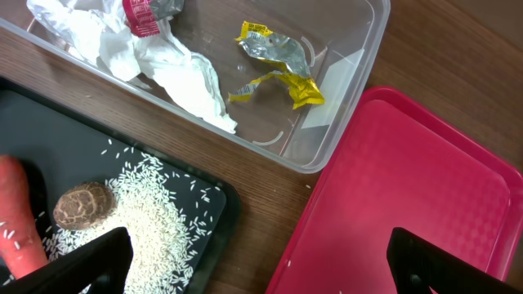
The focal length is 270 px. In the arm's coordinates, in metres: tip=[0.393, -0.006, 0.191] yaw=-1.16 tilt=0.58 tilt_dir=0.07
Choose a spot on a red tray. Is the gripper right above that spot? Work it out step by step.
Red tray: at (411, 178)
Going straight down, the gripper lands at: (220, 194)
Gap right in the image ≈ 0.247 m
Gap up in the image ≈ 0.018 m
Image right, in the arm's axes = (cos(yaw), sin(yaw)) = (cos(-1.16), sin(-1.16)) = (0.399, -0.917)
Image up, in the arm's axes = (-sin(yaw), cos(yaw)) = (0.917, 0.399)
Move = gap right × image right + gap up × image up = 0.247 × (0.399, -0.917) + 0.018 × (0.917, 0.399) = (0.115, -0.219) m
Goal = tip + move = (0.393, -0.006) + (0.115, -0.219) = (0.508, -0.225) m
Distance to move = √(0.115² + (-0.219)²) = 0.247 m
Lined up (within 0.02 m)? 0.247 ≥ 0.02, so no
